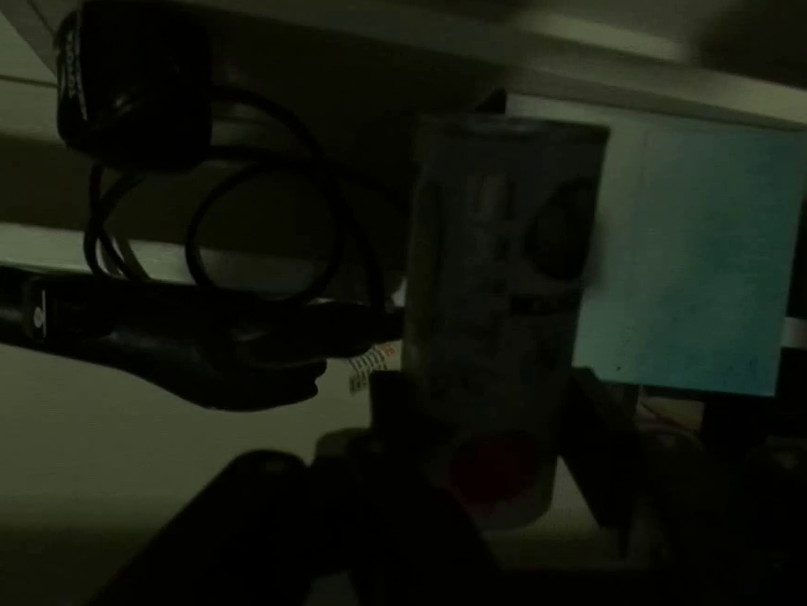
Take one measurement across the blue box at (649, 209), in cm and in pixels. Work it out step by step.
True size: about 10.6 cm
Opposite edges: (628, 383), (662, 115)
Apparent size = sqrt((662 - 628)^2 + (383 - 115)^2) = 270 px
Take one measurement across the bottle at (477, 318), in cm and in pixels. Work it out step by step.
True size: about 3.7 cm
Opposite edges: (405, 308), (576, 333)
Apparent size = sqrt((576 - 405)^2 + (333 - 308)^2) = 173 px
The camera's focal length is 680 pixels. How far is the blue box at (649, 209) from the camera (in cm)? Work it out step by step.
Distance = focal length * true size / apparent size = 680 * 10.6 / 270 = 26.7 cm
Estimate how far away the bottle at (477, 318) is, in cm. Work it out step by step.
Distance = focal length * true size / apparent size = 680 * 3.7 / 173 = 14.5 cm
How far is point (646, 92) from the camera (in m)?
0.255
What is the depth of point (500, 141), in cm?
13.2
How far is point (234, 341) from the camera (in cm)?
41.8
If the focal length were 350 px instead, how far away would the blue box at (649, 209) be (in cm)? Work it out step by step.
Distance = focal length * true size / apparent size = 350 * 10.6 / 270 = 13.7 cm
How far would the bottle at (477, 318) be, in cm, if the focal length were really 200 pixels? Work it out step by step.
Distance = focal length * true size / apparent size = 200 * 3.7 / 173 = 4.3 cm
